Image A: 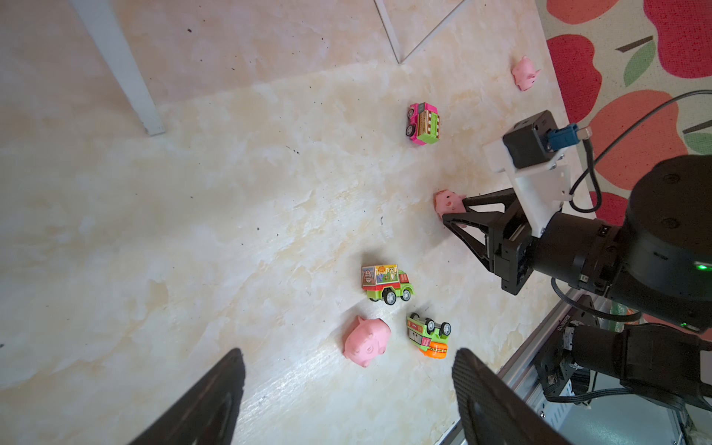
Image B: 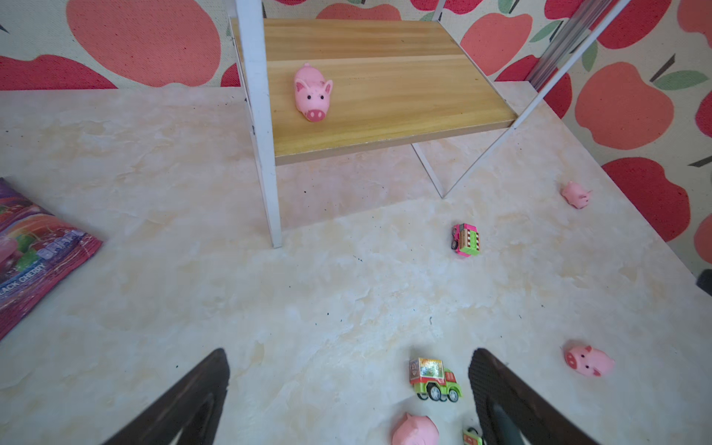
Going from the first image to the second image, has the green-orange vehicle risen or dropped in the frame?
dropped
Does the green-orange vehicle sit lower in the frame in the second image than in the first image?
yes
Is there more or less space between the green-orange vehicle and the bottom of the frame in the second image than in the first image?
less
